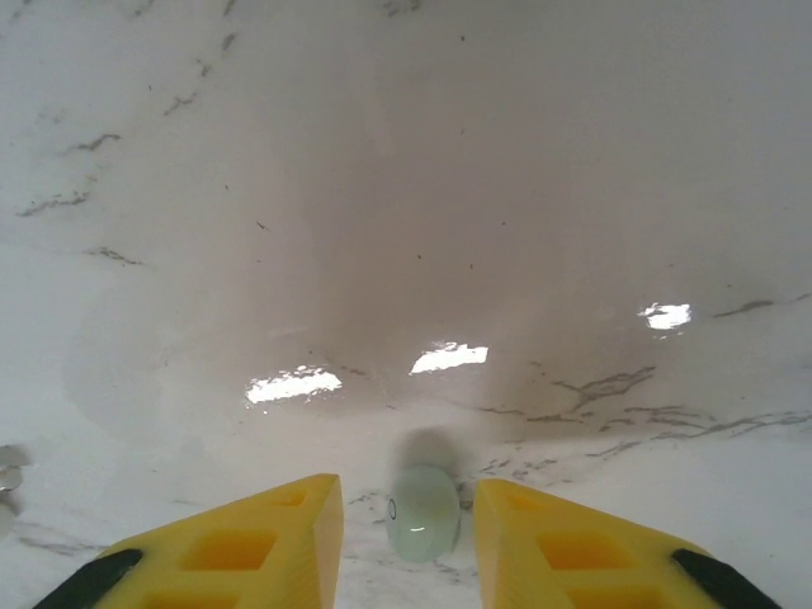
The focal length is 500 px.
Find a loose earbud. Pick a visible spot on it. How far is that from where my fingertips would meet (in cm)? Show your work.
Where the fingertips would meet: pixel (413, 492), depth ≈ 9.4 cm
Loose earbud: pixel (423, 510), depth ≈ 10.1 cm
Ahead = object depth - fingertip depth = 10.1 - 9.4 = 0.7 cm
Right of the fingertips ≈ 0.2 cm
Down from the fingertips ≈ 0.6 cm
Straight-line distance = √(ahead² + right² + down²) = √(0.7² + 0.2² + 0.6²) = 0.9 cm
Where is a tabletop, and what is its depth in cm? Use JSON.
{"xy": [406, 190], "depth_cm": 8.2}
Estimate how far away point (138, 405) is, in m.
0.114
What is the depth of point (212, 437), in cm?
11.5
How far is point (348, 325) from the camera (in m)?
0.096
